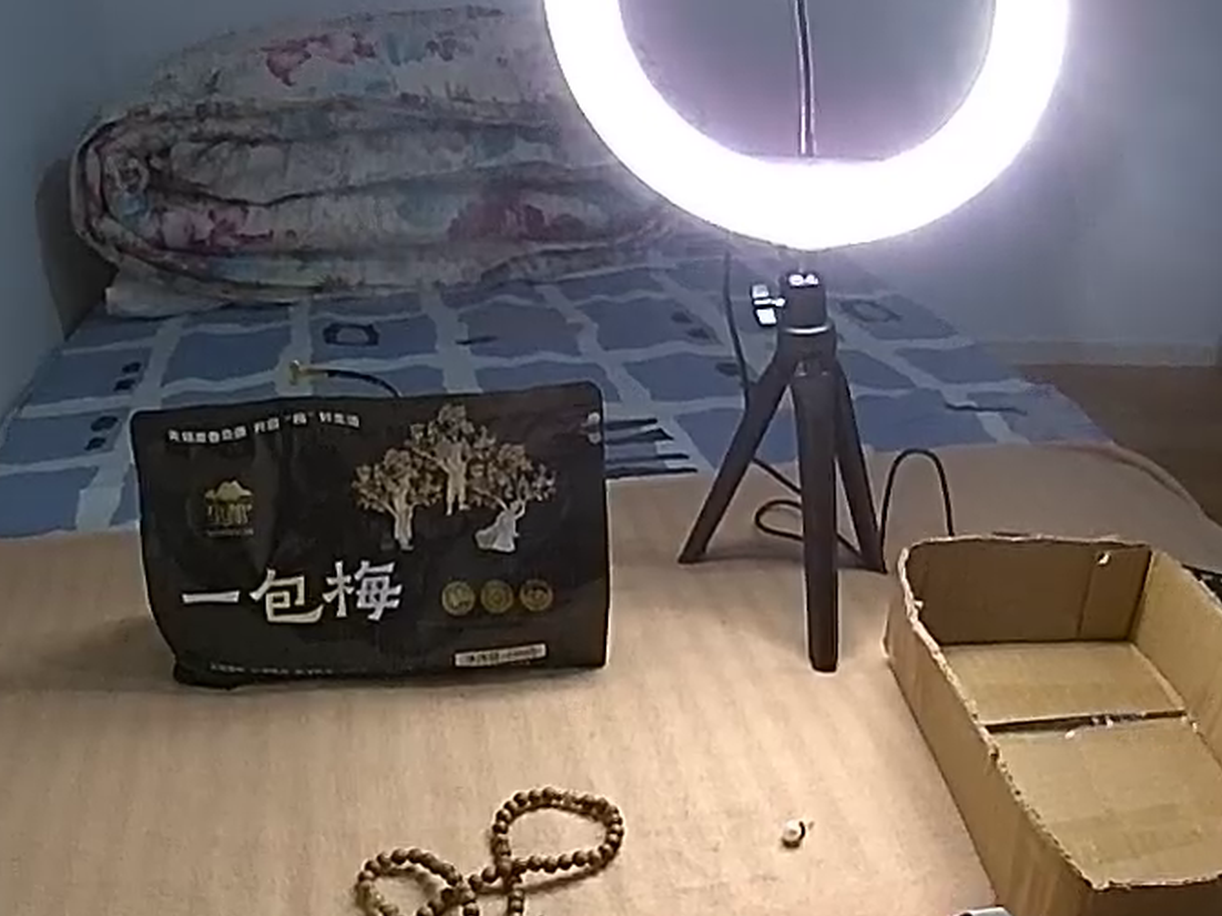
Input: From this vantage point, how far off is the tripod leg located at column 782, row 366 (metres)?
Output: 0.573 m
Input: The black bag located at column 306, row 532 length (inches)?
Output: 9.2 in
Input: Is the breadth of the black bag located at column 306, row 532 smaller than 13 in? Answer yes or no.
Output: Yes
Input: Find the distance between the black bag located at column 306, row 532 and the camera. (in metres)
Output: 0.558 m
